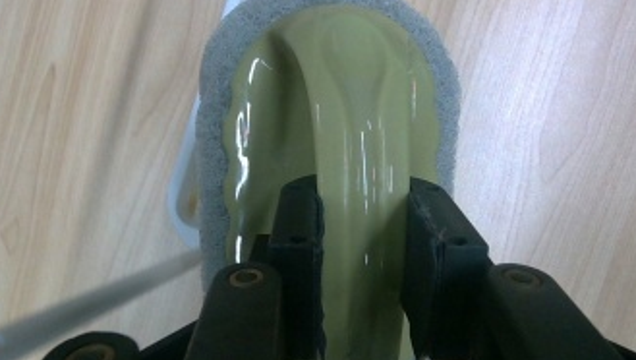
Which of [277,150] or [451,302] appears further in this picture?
[277,150]

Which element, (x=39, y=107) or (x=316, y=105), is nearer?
(x=316, y=105)

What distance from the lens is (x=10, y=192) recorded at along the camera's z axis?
244mm

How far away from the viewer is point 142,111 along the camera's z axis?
0.779ft

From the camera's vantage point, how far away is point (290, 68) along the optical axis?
0.343 feet

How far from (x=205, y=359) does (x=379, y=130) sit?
0.062 metres

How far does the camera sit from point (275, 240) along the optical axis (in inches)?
3.05

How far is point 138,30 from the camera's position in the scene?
23.6 centimetres

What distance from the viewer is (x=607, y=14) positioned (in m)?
0.221

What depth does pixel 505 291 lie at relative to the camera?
6.8cm

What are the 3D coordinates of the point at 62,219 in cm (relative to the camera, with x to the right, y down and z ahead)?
(-14.8, 2.3, 24.2)

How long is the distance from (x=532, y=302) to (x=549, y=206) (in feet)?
0.600

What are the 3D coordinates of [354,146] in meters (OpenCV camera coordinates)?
(0.008, -0.007, 0.095)

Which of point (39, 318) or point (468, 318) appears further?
point (39, 318)

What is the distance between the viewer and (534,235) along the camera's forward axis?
0.224 m

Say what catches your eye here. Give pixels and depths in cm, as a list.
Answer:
- olive-green scrubber (346, 113): 9.6 cm

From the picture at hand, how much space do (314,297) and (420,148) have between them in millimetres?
59
